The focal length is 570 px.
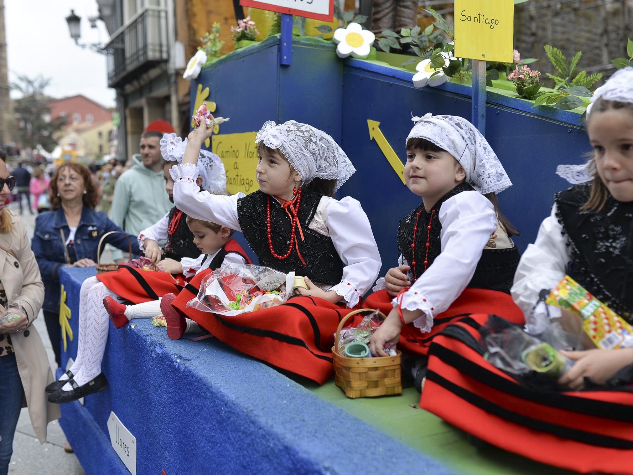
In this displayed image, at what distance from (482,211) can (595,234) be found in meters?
0.48

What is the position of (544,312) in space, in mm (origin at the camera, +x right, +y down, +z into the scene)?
(629, 206, 1588)

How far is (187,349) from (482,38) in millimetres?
1882

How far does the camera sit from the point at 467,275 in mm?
1947

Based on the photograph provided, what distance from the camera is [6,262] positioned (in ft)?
10.0

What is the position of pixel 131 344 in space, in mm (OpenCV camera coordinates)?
(-870, 502, 2679)

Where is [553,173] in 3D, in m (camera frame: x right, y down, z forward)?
(1.06, -0.29, 2.58)

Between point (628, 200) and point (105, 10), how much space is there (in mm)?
16755

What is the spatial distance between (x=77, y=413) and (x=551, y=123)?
3300mm

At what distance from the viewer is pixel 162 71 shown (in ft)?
49.8

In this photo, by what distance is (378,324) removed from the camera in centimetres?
220

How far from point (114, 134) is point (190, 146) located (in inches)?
1736

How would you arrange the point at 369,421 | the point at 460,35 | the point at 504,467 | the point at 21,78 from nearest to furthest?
the point at 504,467
the point at 369,421
the point at 460,35
the point at 21,78

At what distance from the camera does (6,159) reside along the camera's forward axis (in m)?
3.22

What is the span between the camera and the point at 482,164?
7.03 ft

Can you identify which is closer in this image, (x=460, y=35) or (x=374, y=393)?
(x=374, y=393)

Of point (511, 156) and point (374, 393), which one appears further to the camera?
point (511, 156)

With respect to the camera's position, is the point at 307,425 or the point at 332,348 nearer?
the point at 307,425

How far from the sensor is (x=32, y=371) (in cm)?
313

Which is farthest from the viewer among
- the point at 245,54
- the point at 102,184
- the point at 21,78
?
the point at 21,78

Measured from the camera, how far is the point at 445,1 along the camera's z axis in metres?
9.55

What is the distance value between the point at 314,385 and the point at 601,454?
101 centimetres

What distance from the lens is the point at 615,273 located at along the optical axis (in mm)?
1553
